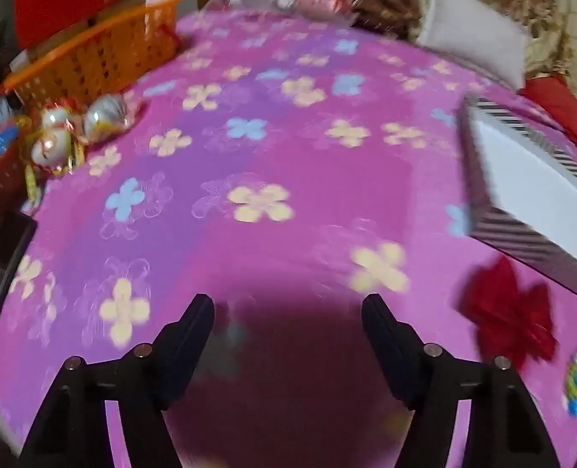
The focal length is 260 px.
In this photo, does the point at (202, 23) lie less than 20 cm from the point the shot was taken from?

No.

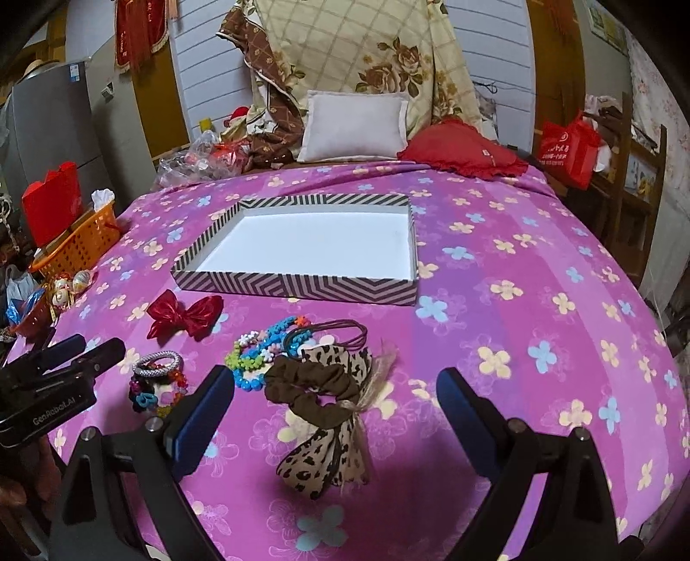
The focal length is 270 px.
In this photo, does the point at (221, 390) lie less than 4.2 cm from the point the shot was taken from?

No.

